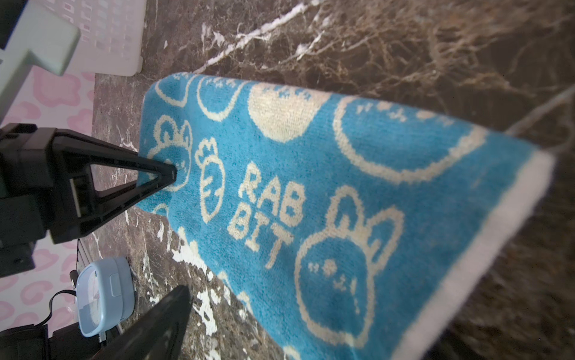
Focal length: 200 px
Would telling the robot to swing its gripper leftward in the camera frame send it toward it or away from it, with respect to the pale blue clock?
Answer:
Toward it.
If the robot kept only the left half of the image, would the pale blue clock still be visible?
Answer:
Yes.
